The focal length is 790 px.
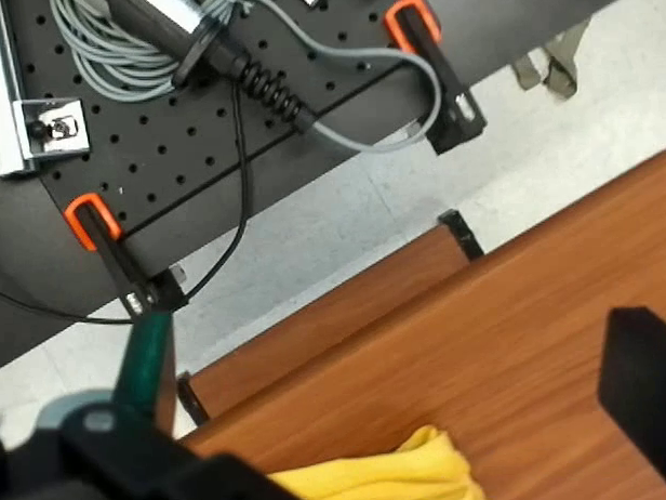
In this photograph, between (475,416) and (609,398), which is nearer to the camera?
(609,398)

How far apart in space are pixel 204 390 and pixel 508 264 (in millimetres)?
729

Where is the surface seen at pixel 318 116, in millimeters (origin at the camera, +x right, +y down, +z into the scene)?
(-11, -94, 559)

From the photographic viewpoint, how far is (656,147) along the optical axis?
1.224m

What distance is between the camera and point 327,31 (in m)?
0.549

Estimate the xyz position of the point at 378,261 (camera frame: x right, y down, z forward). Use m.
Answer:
(0.065, 0.017, 1.175)

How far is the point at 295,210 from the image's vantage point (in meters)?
1.239

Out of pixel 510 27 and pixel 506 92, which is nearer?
pixel 510 27

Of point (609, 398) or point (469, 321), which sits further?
point (469, 321)

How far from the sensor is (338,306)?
45.52 inches

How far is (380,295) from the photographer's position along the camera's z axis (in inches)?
45.50

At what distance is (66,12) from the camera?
0.532m

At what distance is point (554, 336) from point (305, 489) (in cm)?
19.3

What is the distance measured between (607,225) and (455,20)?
17.2 cm

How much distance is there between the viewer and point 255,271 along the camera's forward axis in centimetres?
124.3

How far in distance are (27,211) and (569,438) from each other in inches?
16.17

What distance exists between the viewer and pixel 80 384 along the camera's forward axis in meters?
1.285

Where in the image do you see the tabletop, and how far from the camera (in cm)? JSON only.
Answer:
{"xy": [536, 365], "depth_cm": 53.9}

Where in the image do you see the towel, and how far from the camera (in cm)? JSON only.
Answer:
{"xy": [385, 478], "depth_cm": 52.6}
